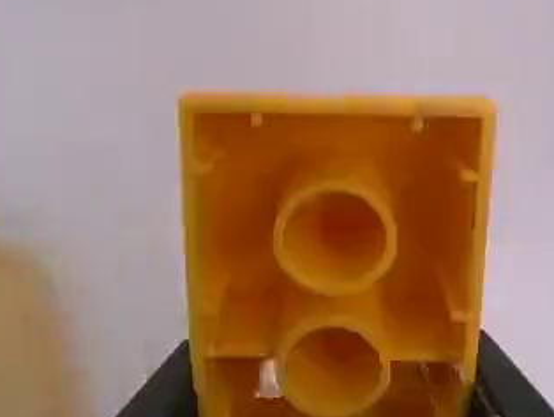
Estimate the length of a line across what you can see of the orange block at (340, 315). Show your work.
Physical span ≈ 3.2 cm
Edge pixels: (189, 315), (480, 315)
Apparent span = 480 - 189 = 291 px
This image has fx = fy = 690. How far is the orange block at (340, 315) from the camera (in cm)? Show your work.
Distance = focal length · physical span / apparent span = 690 · 3.2 / 291 = 7.6 cm
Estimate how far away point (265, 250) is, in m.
0.080
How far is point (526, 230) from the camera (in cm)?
33.7
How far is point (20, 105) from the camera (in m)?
0.339
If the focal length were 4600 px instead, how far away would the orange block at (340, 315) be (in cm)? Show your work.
Distance = focal length · physical span / apparent span = 4600 · 3.2 / 291 = 50.6 cm
